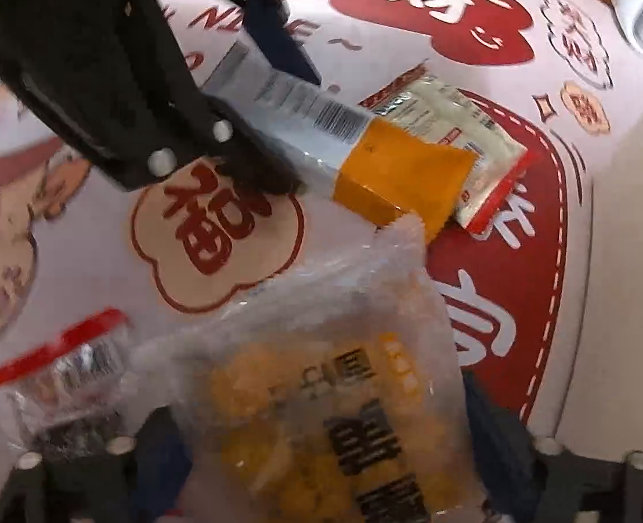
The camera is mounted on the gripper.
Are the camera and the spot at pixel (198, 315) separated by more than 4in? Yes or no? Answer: Yes
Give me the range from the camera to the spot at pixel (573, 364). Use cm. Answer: Somewhere near 13.1cm.
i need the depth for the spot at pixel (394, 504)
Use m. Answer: Approximately 0.075m.
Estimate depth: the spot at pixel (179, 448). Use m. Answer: It's 0.080m away.
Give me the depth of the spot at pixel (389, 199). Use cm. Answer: 13.1cm.
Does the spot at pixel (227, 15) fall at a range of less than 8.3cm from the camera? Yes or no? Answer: No
